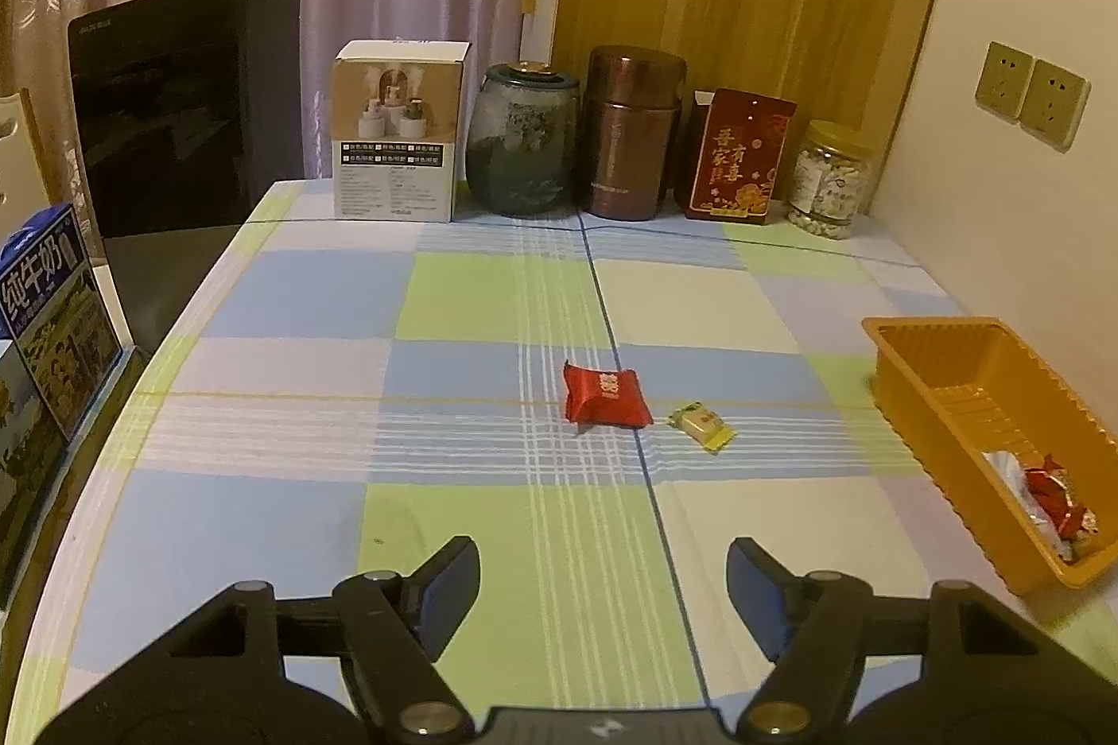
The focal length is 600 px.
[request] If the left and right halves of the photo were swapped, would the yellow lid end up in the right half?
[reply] no
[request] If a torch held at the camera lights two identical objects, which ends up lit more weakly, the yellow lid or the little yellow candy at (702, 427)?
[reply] the yellow lid
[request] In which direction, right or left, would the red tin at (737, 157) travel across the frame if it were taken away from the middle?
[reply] right
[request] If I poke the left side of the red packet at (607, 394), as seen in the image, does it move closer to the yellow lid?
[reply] yes
